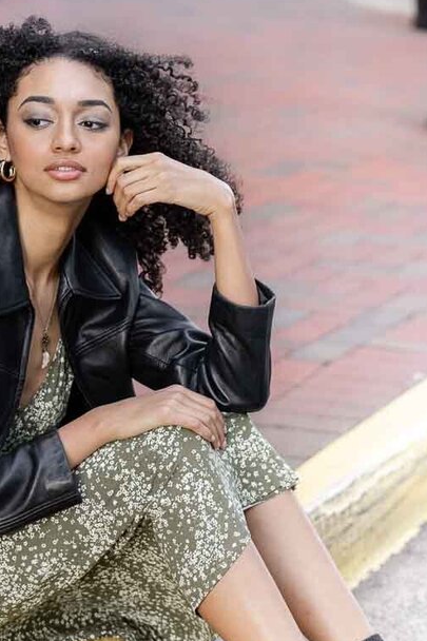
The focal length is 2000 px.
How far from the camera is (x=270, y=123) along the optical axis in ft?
28.5

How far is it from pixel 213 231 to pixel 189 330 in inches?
8.3

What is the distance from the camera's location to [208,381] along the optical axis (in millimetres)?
3440

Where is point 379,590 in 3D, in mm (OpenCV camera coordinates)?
(355, 581, 4287)

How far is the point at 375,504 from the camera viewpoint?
174 inches

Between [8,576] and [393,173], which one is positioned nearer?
[8,576]

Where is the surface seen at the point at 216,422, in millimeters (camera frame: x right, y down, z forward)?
(5, 167, 3280)

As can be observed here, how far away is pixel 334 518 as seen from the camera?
4.22m

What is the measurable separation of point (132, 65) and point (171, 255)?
289 centimetres

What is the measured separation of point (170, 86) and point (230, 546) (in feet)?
2.79

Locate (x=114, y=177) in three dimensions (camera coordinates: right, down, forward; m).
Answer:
(-0.17, -0.24, 3.37)

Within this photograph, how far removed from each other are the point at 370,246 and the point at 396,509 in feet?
7.08

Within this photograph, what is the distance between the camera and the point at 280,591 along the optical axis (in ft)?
10.9

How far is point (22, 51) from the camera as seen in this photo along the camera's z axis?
3337 millimetres

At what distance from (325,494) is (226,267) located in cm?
91

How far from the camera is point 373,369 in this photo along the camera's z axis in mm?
5263

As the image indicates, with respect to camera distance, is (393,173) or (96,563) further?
(393,173)

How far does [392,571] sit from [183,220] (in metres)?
1.16

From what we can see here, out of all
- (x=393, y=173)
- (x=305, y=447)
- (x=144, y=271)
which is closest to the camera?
(x=144, y=271)

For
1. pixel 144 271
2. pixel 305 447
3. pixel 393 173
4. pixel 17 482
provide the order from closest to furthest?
pixel 17 482, pixel 144 271, pixel 305 447, pixel 393 173

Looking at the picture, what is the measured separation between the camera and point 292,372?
5.21 m

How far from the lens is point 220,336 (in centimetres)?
346
